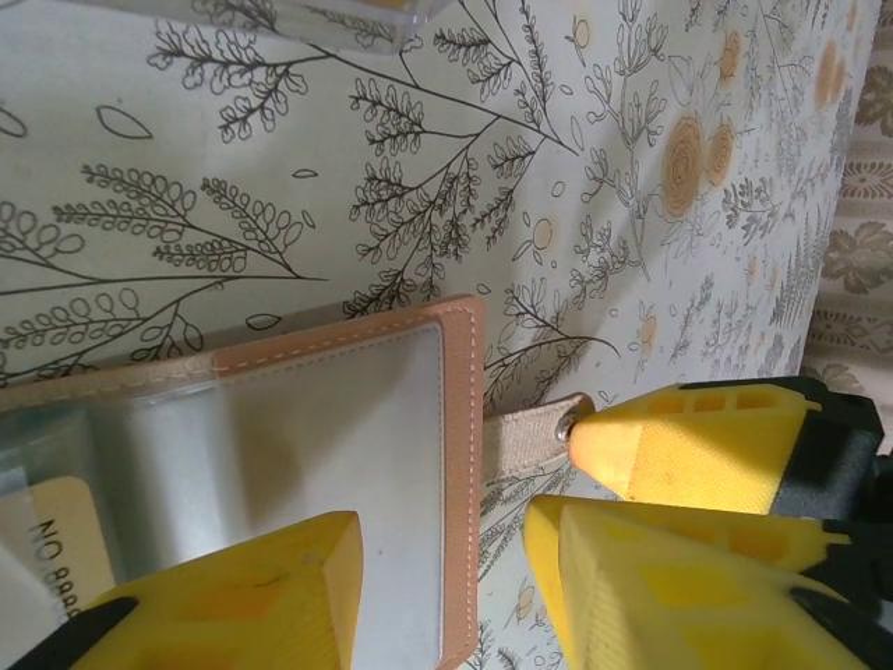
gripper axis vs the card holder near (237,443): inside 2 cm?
no
